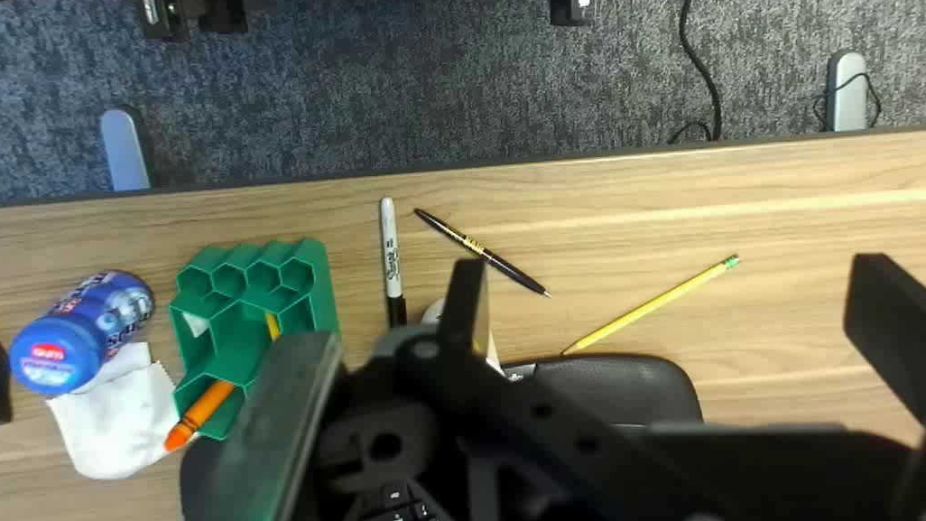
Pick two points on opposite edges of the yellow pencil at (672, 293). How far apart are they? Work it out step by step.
Physical size ≈ 17.5 cm
Opposite edges: (563, 354), (738, 258)
Size in the image = √((738 − 563)² + (354 − 258)²) = 200 px
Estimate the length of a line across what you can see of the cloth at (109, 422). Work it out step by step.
Physical size ≈ 11.0 cm
Opposite edges: (67, 450), (172, 383)
Size in the image = √((172 − 67)² + (450 − 383)²) = 125 px
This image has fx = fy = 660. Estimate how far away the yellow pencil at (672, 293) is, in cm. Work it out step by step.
Distance = focal length × physical size / size in the image = 660 × 17.5 / 200 = 57.8 cm
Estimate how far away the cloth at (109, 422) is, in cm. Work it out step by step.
Distance = focal length × physical size / size in the image = 660 × 11.0 / 125 = 58.1 cm
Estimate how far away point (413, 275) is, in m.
0.556
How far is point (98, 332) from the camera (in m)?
0.470
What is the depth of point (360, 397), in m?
0.108
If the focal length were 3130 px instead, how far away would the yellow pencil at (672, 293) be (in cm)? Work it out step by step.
Distance = focal length × physical size / size in the image = 3130 × 17.5 / 200 = 273.9 cm
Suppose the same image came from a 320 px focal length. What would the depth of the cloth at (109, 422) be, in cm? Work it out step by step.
Distance = focal length × physical size / size in the image = 320 × 11.0 / 125 = 28.2 cm
